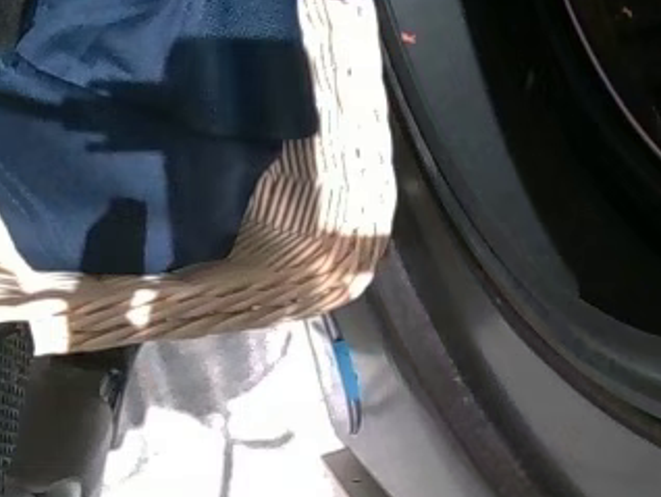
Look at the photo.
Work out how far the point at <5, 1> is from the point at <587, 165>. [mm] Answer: Estimated: 209 mm.
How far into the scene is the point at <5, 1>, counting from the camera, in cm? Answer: Somewhere near 25.1 cm.
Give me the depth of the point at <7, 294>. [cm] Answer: Somewhere near 26.4 cm.
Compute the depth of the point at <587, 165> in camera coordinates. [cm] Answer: About 30.4 cm from the camera.
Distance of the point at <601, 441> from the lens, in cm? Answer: Around 20.9 cm.
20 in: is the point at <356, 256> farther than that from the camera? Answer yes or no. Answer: no
